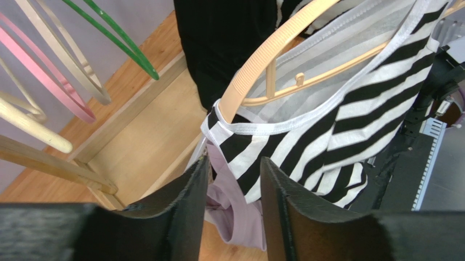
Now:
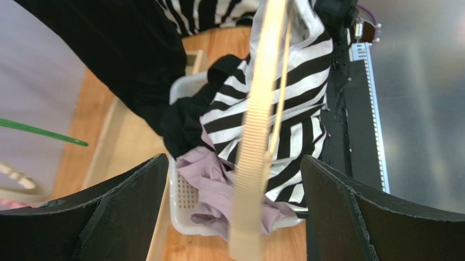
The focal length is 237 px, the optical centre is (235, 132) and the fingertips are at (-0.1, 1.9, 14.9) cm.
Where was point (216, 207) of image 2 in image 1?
[228, 198]
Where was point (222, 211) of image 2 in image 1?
[232, 204]
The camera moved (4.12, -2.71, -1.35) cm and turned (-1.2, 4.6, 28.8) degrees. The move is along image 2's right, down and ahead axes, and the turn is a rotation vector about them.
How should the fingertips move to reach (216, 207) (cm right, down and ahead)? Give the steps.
In image 1: (228, 198)
Lens distortion: small
Corrected for the turn = (228, 198) rotated by (1.2, -4.6, -28.8) degrees = (241, 193)
Disparity in x = 241 - 216 = 25 px
Pixels from centre = 241 - 235 = 6 px
Depth = (focal length * move right - pixels from centre * move ahead) / disparity = (237 * 4.12 - 6 * (-1.35)) / 25 = (976.44 - (-8.1)) / 25 = 984.54 / 25 = 39.4 cm
Right of the camera = (x - centre x) * depth / focal length = (216 - 235) * 39.4 / 237 = -3.2 cm
Down from the camera = (y - centre y) * depth / focal length = (207 - 132) * 39.4 / 237 = 12.5 cm
Offset = (right, down, depth) - fingertips = (-3.2, 12.5, 39.4) - (-0.1, 1.9, 14.9) = (-3.1, 10.6, 24.5) cm
Is that point where the fingertips would close? no
